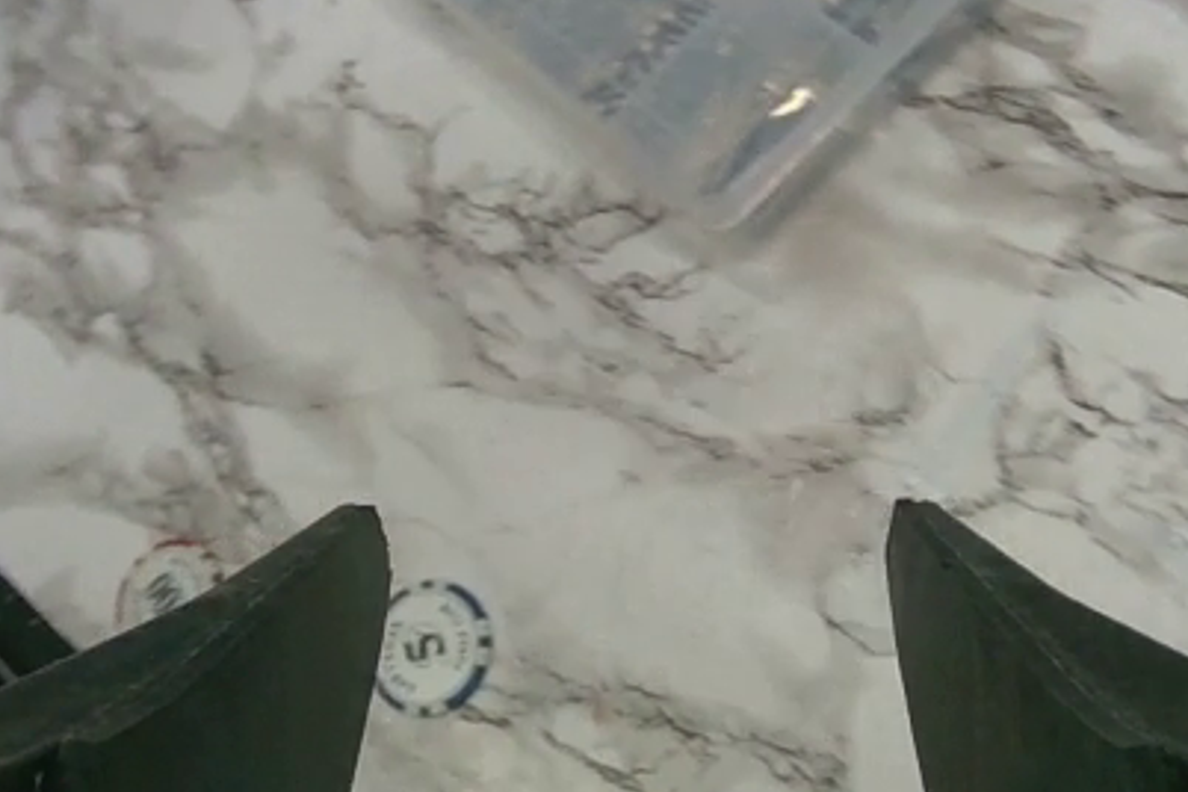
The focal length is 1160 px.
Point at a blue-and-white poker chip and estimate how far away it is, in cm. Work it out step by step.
Location: (441, 639)
Edges: (425, 717), (449, 583)
Size in the image = sqrt((449 - 425)^2 + (717 - 583)^2) = 136 px
Actual size ≈ 3.9 cm
Depth = focal length * actual size / size in the image = 1160 * 3.9 / 136 = 33.3 cm
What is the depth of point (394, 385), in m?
0.381
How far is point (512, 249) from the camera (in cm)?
38.5
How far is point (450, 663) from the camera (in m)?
0.342
